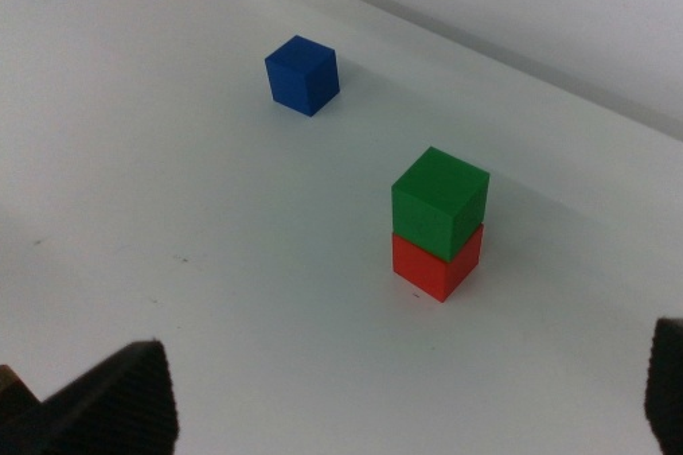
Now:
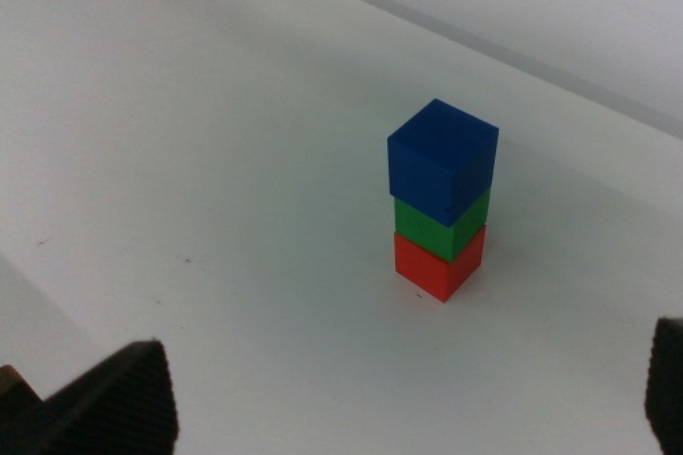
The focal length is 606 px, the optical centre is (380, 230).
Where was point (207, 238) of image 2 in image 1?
[205, 238]
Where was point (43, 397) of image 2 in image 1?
[41, 397]
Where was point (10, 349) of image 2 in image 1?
[6, 348]
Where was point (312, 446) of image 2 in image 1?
[309, 446]
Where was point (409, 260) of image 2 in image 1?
[407, 260]
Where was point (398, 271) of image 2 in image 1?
[396, 271]
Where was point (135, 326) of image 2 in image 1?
[132, 325]
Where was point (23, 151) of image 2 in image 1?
[21, 150]
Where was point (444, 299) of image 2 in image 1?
[442, 299]
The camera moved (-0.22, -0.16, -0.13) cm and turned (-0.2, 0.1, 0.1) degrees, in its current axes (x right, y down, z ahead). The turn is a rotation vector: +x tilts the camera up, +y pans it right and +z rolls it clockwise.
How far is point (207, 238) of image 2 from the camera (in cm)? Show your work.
Same point in image 1: (205, 238)
Lens distortion: small
Without the rotation = (205, 238) rotated by (0.2, -0.1, -0.1) degrees = (204, 236)
Disparity in x = 204 - 207 = -3 px, too small to triangulate
Depth ≈ 50.2 cm
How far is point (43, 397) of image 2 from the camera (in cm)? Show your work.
Same point in image 1: (41, 397)
Lens distortion: small
Without the rotation = (41, 397) rotated by (0.2, -0.1, -0.1) degrees = (40, 395)
Disparity in x = 40 - 43 = -3 px, too small to triangulate
Depth ≈ 41.7 cm
